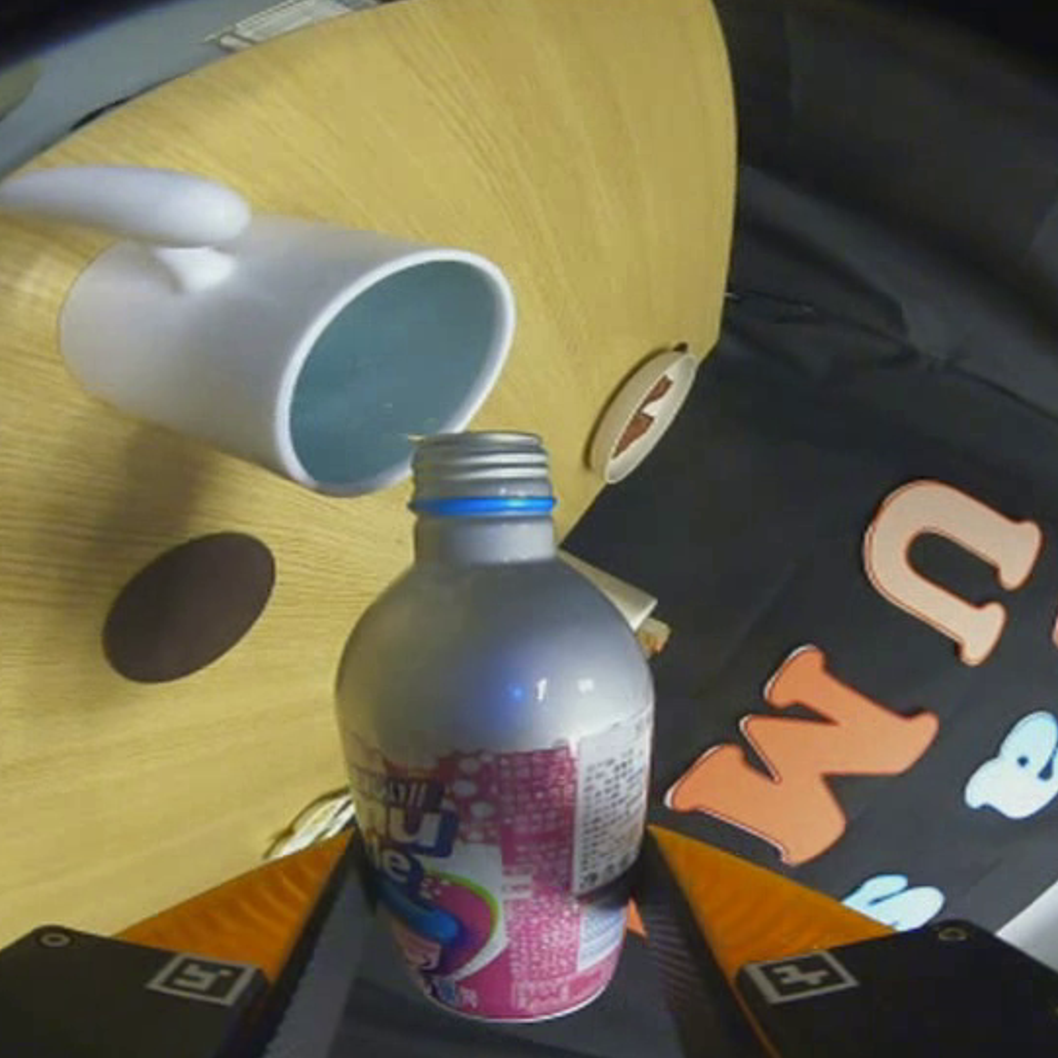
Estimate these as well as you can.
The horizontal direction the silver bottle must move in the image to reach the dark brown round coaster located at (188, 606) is left.
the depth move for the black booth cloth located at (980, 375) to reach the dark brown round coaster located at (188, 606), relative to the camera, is closer
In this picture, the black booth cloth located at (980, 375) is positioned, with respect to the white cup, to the right.
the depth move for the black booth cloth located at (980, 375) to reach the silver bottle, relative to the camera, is closer
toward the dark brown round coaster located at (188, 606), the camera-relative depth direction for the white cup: farther
